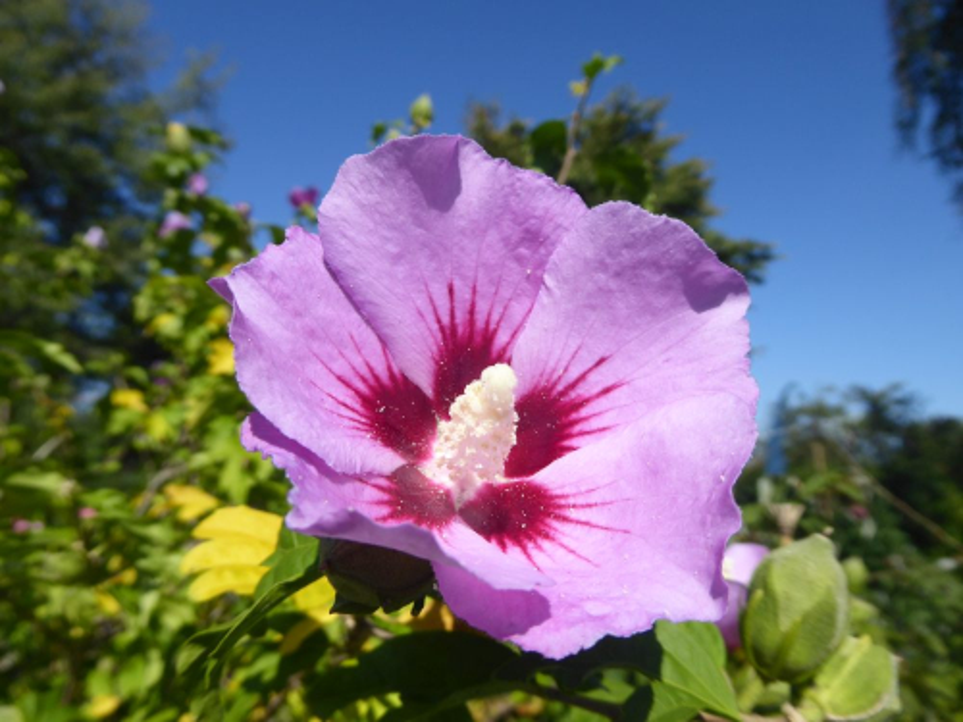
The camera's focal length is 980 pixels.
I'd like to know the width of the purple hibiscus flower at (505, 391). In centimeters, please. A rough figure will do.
8
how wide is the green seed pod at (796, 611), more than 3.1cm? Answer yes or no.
no
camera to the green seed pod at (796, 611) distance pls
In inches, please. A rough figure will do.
6
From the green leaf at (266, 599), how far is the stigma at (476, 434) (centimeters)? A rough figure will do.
4
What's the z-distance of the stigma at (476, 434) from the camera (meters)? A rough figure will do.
0.16
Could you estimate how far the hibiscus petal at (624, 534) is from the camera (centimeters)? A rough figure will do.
14
